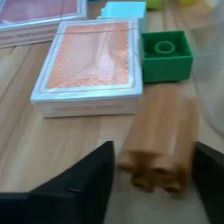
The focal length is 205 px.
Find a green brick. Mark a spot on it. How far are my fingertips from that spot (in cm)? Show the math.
Where the fingertips would meet: at (154, 151), depth ≈ 11.0 cm
Green brick: at (166, 55), depth ≈ 13.5 cm
Ahead = object depth − fingertip depth = 13.5 − 11.0 = 2.5 cm
Right of the fingertips ≈ 1.0 cm
Down from the fingertips ≈ -5.9 cm
Total distance = √(ahead² + right² + down²) = √(2.5² + 1.0² + (-5.9)²) = 6.5 cm
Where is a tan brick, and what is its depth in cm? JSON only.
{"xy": [159, 142], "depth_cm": 9.2}
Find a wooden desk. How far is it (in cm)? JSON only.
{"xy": [2, 151], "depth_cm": 12.0}
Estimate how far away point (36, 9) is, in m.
0.19
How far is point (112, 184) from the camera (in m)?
0.10
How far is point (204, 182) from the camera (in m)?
0.09
